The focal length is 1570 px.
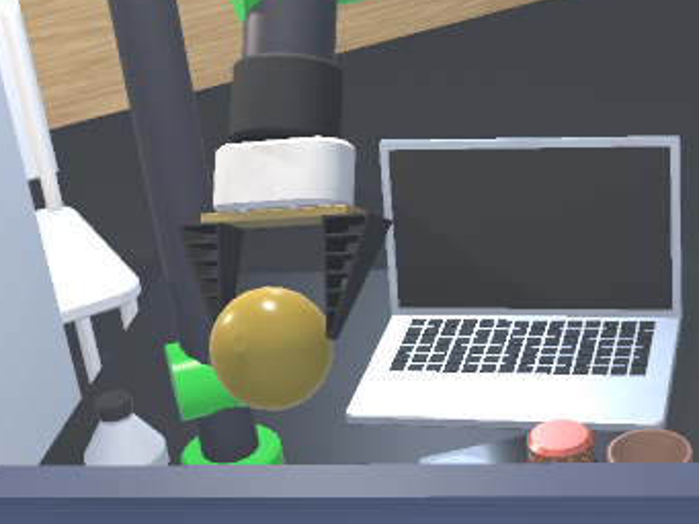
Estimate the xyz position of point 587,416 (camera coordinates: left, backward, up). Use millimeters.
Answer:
(-227, -1481, -147)

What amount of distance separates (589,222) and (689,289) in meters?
0.164

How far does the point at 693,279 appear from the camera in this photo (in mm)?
1732

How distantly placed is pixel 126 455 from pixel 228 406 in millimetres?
140

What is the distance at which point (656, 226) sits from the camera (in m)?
1.612

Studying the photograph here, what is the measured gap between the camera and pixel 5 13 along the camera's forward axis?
266.9 centimetres

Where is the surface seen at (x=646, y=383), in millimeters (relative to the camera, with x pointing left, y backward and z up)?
(-291, -1521, -119)

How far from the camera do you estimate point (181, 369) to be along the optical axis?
139.9 cm

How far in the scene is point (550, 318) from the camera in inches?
65.64

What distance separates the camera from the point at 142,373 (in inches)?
66.85

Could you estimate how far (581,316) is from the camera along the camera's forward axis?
1.661 m

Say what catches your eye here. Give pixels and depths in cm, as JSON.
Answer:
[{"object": "laptop", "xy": [527, 283], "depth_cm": 166.7}]

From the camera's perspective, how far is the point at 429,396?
155.4 cm

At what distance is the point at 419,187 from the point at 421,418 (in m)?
0.277
